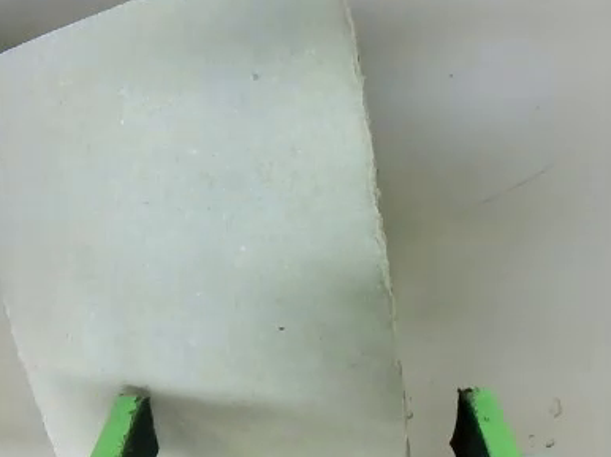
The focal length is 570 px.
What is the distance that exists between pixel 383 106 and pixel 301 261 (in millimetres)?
138

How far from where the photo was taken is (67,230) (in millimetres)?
135

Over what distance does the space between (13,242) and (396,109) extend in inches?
6.48

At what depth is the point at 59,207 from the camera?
13.5 cm

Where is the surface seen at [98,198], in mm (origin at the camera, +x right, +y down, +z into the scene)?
(-49, -7, 131)

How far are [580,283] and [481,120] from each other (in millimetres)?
92

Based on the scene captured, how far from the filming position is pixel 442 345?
26.3cm

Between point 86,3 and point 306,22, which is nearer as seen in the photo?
point 306,22

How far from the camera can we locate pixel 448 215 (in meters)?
0.250

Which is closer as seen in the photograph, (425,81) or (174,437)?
(174,437)

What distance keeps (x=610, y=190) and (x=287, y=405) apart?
192 mm

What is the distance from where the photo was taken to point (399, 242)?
10.00 inches

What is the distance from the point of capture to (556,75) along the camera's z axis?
0.758ft

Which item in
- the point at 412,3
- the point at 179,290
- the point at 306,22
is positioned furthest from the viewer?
the point at 412,3

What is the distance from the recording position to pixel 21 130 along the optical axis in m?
0.132

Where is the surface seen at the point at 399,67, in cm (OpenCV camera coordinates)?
(4.1, -6.9, 23.7)

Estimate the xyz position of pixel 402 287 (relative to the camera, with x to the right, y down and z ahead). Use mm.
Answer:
(45, 27, 258)

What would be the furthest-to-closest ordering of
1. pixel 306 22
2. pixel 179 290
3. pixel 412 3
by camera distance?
pixel 412 3
pixel 179 290
pixel 306 22

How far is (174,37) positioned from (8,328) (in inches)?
9.20

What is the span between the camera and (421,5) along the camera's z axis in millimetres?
230

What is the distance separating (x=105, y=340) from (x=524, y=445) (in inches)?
9.09

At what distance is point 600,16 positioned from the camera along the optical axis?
0.223m
